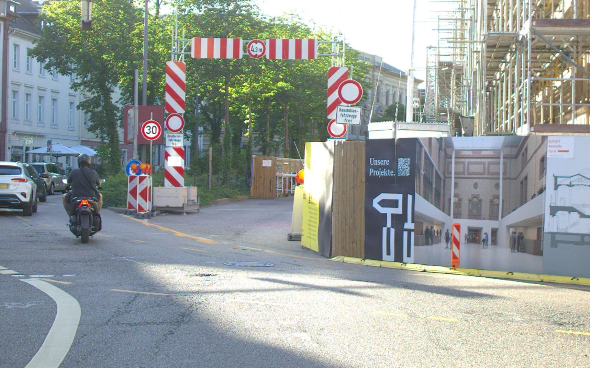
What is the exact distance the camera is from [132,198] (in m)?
38.4

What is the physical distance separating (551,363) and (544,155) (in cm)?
749

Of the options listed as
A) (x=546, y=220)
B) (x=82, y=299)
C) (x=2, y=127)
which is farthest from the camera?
(x=2, y=127)

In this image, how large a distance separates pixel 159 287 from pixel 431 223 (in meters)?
5.03

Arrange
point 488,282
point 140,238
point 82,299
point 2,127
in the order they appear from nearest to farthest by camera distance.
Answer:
1. point 82,299
2. point 488,282
3. point 140,238
4. point 2,127

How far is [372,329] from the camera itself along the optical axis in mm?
11344

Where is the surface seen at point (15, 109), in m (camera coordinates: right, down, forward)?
(-17.66, -4.65, 74.57)

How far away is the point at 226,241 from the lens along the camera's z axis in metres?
23.2

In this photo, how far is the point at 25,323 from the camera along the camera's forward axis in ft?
38.2

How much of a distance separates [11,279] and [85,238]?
6.93 meters

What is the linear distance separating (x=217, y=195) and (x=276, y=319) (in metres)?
33.1

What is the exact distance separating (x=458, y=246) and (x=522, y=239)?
1159mm

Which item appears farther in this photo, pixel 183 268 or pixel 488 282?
pixel 183 268

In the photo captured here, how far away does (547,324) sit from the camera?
471 inches

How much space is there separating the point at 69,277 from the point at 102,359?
7.13 m

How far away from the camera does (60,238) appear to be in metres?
22.9

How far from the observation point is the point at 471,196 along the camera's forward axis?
17611 mm

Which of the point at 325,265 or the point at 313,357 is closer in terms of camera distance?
the point at 313,357

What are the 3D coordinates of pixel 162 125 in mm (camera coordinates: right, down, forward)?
(-3975, -1749, 35314)

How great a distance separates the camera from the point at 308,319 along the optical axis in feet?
39.1

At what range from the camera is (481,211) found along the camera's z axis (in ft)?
57.1

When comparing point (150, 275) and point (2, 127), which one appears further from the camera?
point (2, 127)

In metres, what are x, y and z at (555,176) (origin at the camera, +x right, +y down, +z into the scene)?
(3.67, -0.11, 16.56)
